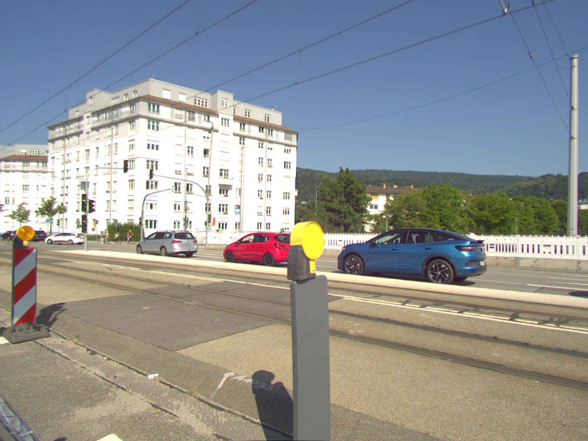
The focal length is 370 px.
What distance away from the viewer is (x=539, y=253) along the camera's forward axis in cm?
1622

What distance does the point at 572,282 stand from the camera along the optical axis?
38.1ft

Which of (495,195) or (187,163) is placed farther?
(495,195)

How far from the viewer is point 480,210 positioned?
74.0 metres

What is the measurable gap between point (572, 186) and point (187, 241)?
63.5 ft

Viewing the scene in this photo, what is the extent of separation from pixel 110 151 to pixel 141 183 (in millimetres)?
9125

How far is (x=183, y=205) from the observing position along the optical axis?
55526mm

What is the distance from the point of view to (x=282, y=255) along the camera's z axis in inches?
590

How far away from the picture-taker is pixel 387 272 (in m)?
11.4

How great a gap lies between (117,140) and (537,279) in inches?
2209

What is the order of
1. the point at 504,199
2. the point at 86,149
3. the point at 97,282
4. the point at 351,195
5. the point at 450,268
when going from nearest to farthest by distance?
the point at 97,282, the point at 450,268, the point at 351,195, the point at 86,149, the point at 504,199

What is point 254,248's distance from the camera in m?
15.7

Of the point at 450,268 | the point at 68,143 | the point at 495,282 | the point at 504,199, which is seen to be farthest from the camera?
the point at 504,199

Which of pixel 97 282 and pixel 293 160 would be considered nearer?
pixel 97 282

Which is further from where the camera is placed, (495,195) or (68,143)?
(495,195)

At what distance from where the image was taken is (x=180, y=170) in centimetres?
5538

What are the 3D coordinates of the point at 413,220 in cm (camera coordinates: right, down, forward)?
(1835, -5, 5675)

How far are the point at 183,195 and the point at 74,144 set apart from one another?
78.8ft

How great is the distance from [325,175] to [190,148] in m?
21.3

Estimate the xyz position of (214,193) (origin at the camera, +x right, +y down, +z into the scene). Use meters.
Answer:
(-12.92, -4.28, 58.80)

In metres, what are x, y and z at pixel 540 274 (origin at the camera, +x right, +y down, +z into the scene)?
(9.22, 1.98, 13.94)

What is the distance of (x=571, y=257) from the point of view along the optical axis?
50.8ft

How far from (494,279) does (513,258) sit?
5.56 m
